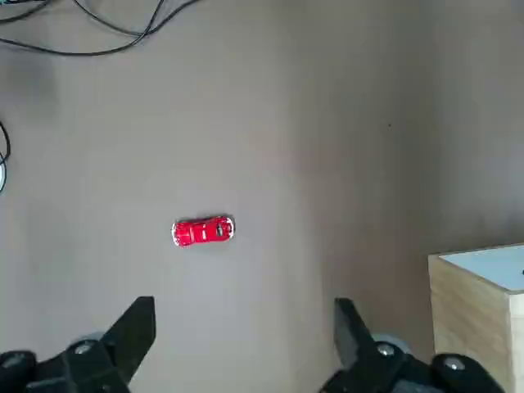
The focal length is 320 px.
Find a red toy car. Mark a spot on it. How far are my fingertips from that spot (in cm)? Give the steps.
Where the fingertips would meet: pixel (246, 304), depth ≈ 15.6 cm
Red toy car: pixel (215, 228), depth ≈ 59.5 cm
Forward = object depth - fingertip depth = 59.5 - 15.6 = 43.9 cm
Right of the fingertips ≈ -8.1 cm
Down from the fingertips ≈ 0.1 cm
Distance = √(forward² + right² + down²) = √(43.9² + (-8.1)² + 0.1²) = 44.6 cm
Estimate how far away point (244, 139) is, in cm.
60.4
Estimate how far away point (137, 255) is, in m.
0.626
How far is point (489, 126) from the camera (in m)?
0.600
